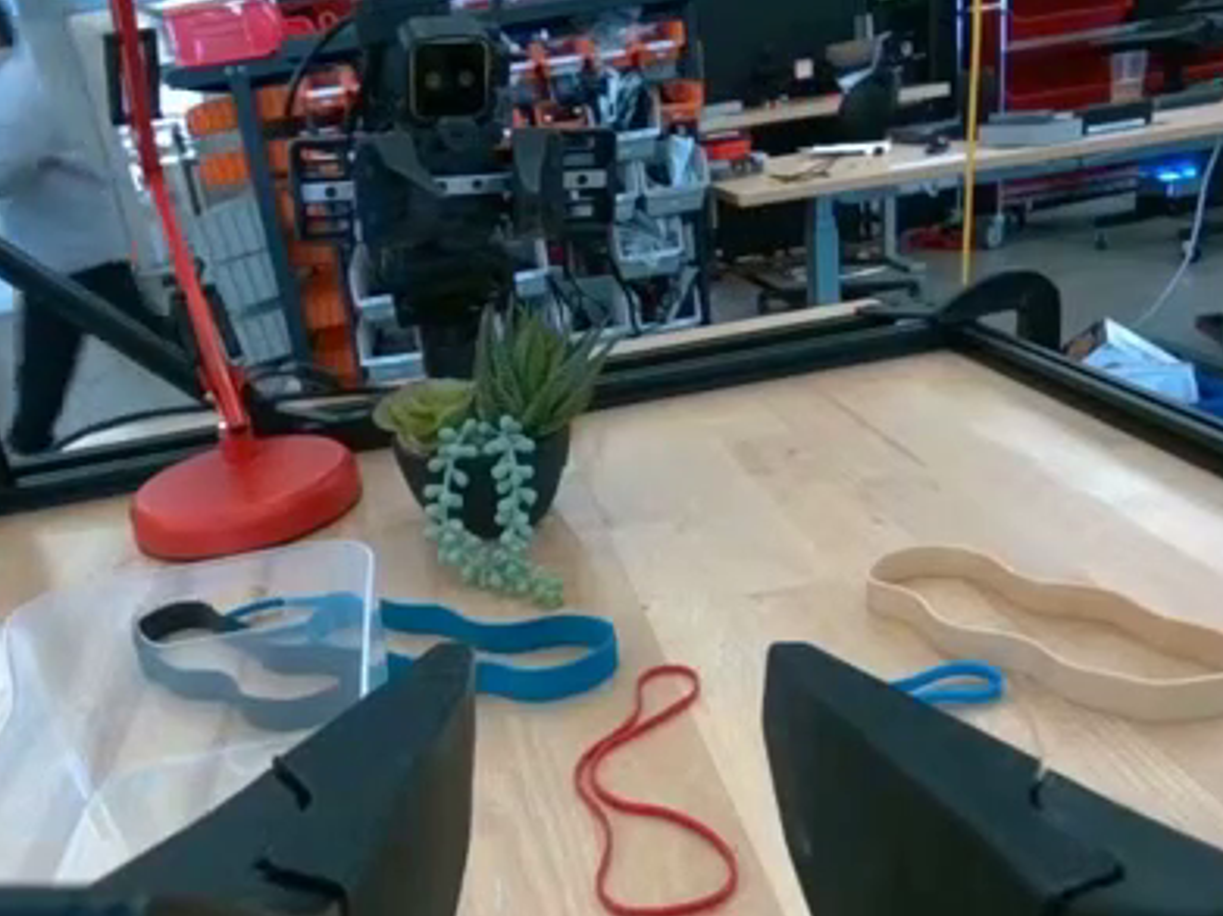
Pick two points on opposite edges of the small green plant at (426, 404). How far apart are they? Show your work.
True span ≈ 4.5 cm
Edges: (394, 437), (452, 379)
Span in pixels = sqrt((452 - 394)^2 + (437 - 379)^2) = 82 px
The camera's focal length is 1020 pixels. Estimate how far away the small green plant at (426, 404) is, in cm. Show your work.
Depth = focal length * true span / span in pixels = 1020 * 4.5 / 82 = 56.0 cm
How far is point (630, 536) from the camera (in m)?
0.544
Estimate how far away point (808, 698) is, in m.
0.092
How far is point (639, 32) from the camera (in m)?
2.181
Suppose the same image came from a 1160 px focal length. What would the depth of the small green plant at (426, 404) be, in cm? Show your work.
Depth = focal length * true span / span in pixels = 1160 * 4.5 / 82 = 63.7 cm
